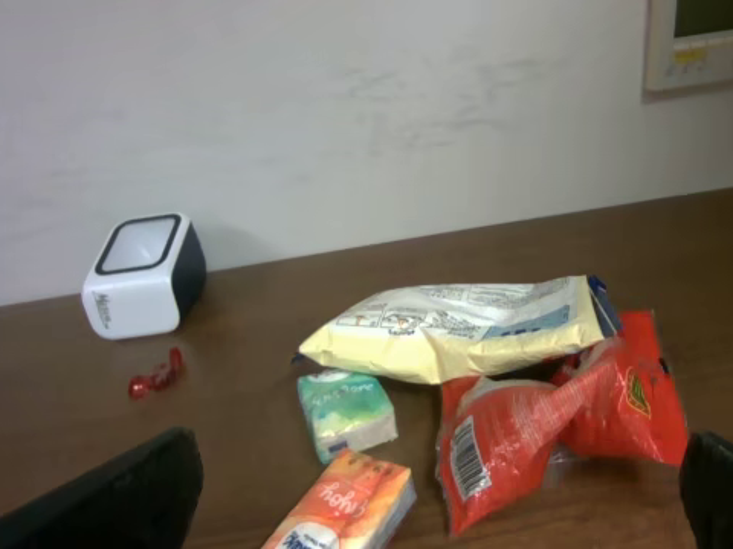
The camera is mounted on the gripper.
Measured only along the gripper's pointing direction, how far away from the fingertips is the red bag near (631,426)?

About 12.6 cm.

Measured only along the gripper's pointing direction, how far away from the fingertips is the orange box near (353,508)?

About 11.2 cm.

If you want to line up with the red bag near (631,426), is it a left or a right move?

Right.

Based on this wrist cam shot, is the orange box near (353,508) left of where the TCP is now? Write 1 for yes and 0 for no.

1

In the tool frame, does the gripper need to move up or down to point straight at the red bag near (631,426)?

Down.

